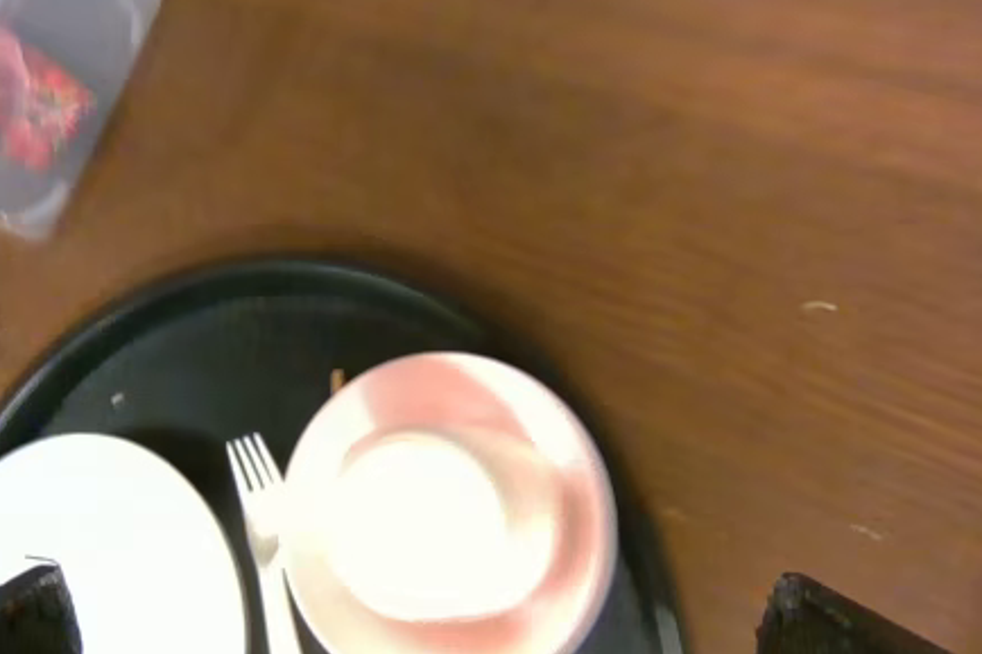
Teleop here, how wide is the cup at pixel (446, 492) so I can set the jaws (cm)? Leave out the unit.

7.6

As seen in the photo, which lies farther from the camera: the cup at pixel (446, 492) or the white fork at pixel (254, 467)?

white fork

